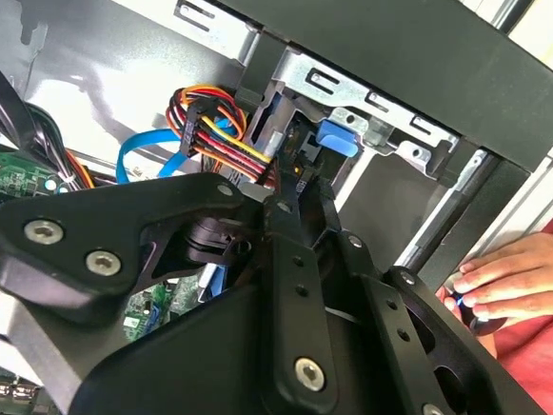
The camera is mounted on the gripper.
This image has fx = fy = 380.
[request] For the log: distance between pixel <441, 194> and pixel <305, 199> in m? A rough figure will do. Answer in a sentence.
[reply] Measured in 3D, the distance from pixel <441, 194> to pixel <305, 199> is 0.06 m.
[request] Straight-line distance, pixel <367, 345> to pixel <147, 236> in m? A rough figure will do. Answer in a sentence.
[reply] In the real scene, pixel <367, 345> and pixel <147, 236> are separated by 0.06 m, point to point.
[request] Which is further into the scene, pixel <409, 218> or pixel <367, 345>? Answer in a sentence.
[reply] Between pixel <409, 218> and pixel <367, 345>, the one lying at greater depth is pixel <409, 218>.
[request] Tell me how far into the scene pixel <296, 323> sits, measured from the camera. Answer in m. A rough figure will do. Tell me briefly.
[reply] The image puts pixel <296, 323> at a depth of 0.07 m.
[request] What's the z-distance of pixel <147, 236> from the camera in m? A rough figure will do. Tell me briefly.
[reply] Pixel <147, 236> lies at roughly 0.09 m from the camera.
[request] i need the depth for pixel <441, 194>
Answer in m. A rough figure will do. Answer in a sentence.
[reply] The estimated depth of pixel <441, 194> from the camera is 0.17 m.
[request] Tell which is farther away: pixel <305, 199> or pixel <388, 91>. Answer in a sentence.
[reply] Of the two, pixel <305, 199> and pixel <388, 91>, the farther is pixel <305, 199>.
